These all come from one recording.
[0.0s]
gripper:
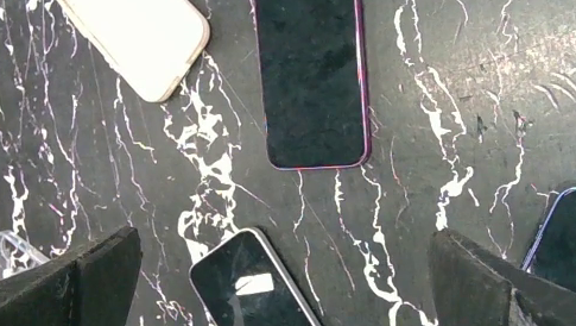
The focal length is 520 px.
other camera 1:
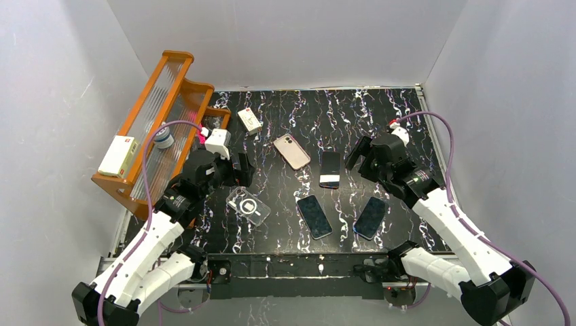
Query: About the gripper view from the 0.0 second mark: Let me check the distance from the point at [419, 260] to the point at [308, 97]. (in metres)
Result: 0.123 m
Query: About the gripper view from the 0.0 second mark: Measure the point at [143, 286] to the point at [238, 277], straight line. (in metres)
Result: 0.097 m
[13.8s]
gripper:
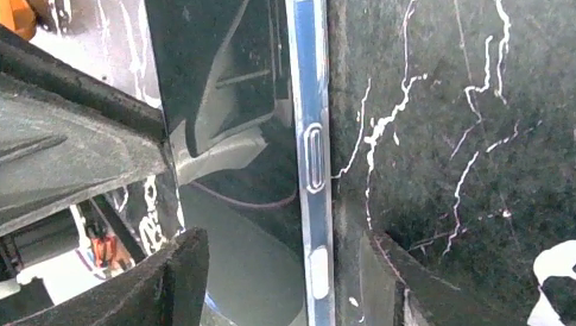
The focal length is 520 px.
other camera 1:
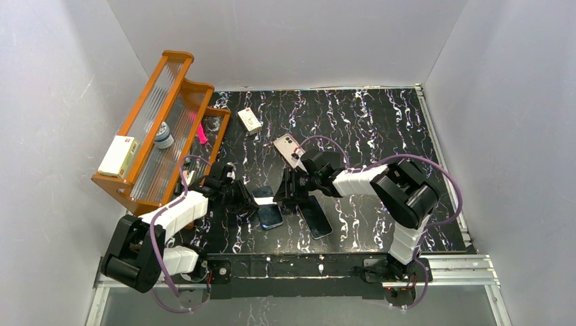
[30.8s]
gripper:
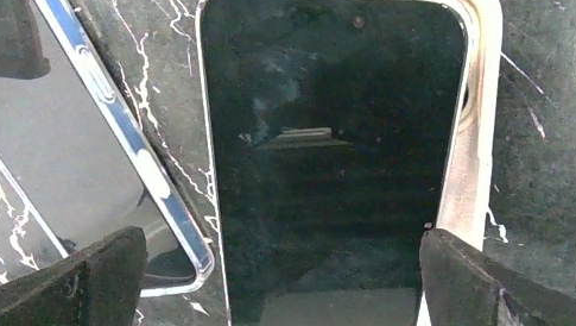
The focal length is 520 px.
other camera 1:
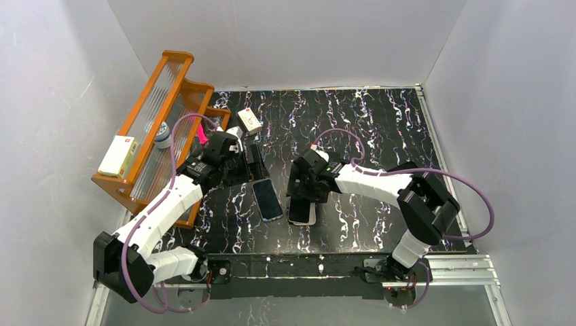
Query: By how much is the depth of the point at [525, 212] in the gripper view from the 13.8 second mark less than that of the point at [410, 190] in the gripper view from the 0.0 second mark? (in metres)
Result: 0.205 m
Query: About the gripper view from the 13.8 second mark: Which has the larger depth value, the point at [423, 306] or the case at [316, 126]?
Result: the case at [316, 126]
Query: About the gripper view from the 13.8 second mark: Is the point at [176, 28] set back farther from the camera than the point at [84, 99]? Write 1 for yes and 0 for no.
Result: 0
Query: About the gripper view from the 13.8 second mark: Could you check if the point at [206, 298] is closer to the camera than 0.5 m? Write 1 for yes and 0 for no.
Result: 1
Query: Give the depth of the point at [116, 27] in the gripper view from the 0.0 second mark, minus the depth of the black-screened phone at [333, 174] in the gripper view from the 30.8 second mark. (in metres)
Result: 0.249 m
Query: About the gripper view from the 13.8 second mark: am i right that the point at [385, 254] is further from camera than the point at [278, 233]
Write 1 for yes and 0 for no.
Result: 0
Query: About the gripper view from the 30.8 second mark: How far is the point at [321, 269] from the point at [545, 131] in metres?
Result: 0.082 m
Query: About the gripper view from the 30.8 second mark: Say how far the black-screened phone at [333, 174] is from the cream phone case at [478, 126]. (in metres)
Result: 0.043 m
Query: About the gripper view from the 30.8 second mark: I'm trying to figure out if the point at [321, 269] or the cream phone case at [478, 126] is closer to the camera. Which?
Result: the cream phone case at [478, 126]
